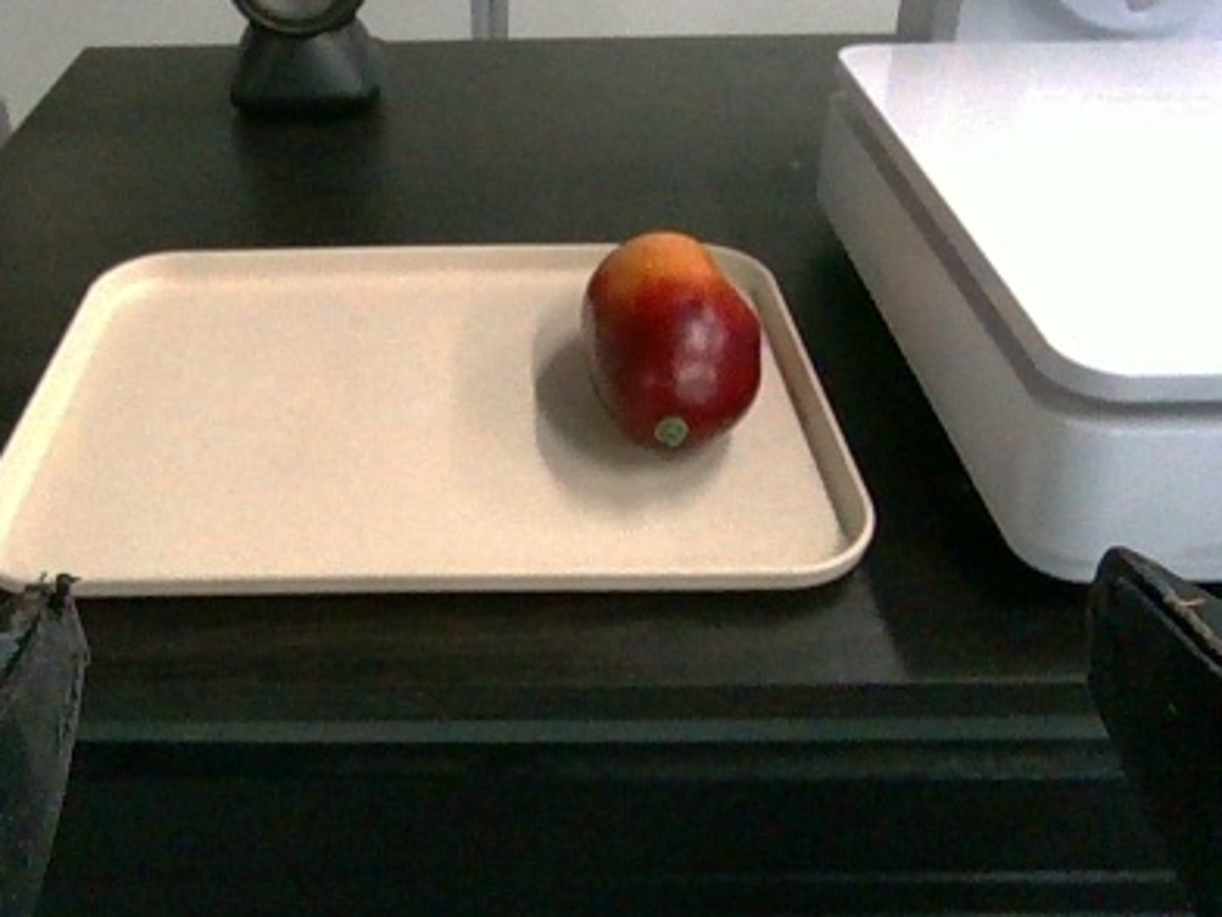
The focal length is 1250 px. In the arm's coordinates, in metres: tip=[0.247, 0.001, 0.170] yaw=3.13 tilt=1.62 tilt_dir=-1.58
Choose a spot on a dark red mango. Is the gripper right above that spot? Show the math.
Dark red mango: at (674, 341)
Where the gripper would land: below the picture
Error right in the picture ≈ 0.064 m
Error up in the picture ≈ 0.296 m
Picture right, in the arm's axes = (cos(yaw), sin(yaw)) = (cos(3.13), sin(3.13)) = (-1.000, 0.012)
Picture up, in the arm's axes = (-sin(yaw), cos(yaw)) = (-0.012, -1.000)
Move = error right × picture right + error up × picture up = 0.064 × (-1.000, 0.012) + 0.296 × (-0.012, -1.000) = (-0.068, -0.295) m
Target = tip + move = (0.247, 0.001) + (-0.068, -0.295) = (0.179, -0.294) m
Length of the move = √((-0.068)² + (-0.295)²) = 0.303 m
Lined up (within 0.02 m)? 0.303 ≥ 0.02, so no
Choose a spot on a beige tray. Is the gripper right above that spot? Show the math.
Beige tray: at (310, 438)
Where the gripper would land: below the picture
Error right in the picture ≈ -0.068 m
Error up in the picture ≈ 0.316 m
Picture right, in the arm's axes = (cos(yaw), sin(yaw)) = (cos(3.13), sin(3.13)) = (-1.000, 0.012)
Picture up, in the arm's axes = (-sin(yaw), cos(yaw)) = (-0.012, -1.000)
Move = error right × picture right + error up × picture up = -0.068 × (-1.000, 0.012) + 0.316 × (-0.012, -1.000) = (0.064, -0.317) m
Target = tip + move = (0.247, 0.001) + (0.064, -0.317) = (0.311, -0.316) m
Length of the move = √(0.064² + (-0.317)²) = 0.323 m
Lined up (within 0.02 m)? 0.323 ≥ 0.02, so no
